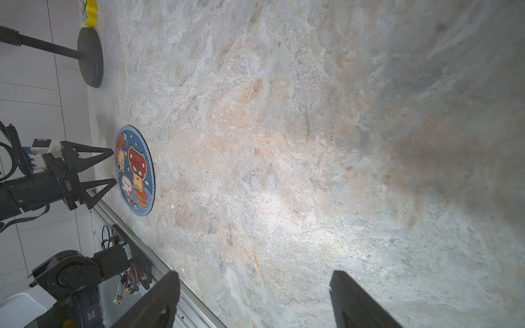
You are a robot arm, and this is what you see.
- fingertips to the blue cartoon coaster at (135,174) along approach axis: 28.6 cm.
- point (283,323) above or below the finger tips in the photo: Below.
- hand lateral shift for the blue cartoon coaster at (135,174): Left 26.1 cm.
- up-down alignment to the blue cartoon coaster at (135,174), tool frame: Down 9.5 cm.
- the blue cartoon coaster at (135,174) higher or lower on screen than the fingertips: Higher.
